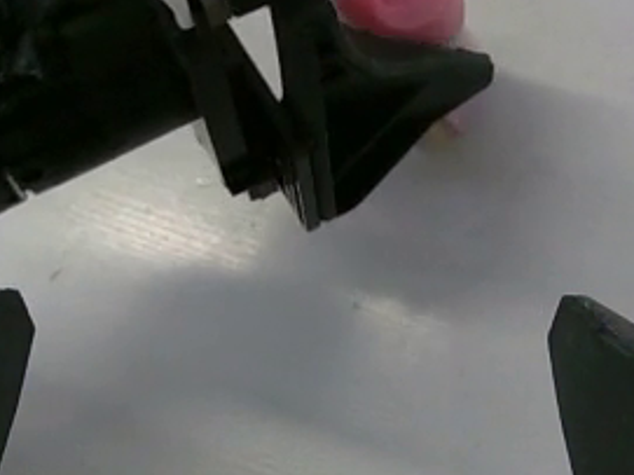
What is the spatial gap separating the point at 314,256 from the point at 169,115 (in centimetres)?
15.2

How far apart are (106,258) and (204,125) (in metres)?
0.183

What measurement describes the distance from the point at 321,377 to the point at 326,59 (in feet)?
0.608

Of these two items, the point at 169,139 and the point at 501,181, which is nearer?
the point at 501,181

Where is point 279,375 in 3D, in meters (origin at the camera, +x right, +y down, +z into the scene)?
(-0.016, 0.059, 0.397)

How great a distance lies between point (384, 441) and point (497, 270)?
0.084 meters

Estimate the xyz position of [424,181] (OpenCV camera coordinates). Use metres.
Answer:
(0.046, -0.025, 0.398)

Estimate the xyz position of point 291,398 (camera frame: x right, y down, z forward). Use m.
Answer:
(-0.011, 0.068, 0.394)

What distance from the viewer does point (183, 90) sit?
25.8 centimetres

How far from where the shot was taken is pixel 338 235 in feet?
1.324

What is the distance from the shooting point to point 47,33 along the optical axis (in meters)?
0.246

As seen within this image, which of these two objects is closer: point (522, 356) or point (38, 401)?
point (522, 356)

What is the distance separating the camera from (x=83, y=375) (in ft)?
1.380

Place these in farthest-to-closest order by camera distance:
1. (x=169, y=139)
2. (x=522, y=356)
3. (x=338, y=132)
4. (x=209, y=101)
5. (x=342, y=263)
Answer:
(x=169, y=139), (x=342, y=263), (x=522, y=356), (x=338, y=132), (x=209, y=101)

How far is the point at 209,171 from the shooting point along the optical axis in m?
0.425

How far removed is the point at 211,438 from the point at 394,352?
0.088 metres

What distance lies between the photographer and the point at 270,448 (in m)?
0.392

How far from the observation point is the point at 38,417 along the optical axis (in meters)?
0.422

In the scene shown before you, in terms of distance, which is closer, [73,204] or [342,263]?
[342,263]

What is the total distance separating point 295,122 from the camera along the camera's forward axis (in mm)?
254

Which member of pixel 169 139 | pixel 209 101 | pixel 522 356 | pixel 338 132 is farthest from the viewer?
pixel 169 139

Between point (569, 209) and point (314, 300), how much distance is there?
11.4cm

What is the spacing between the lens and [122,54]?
248 mm
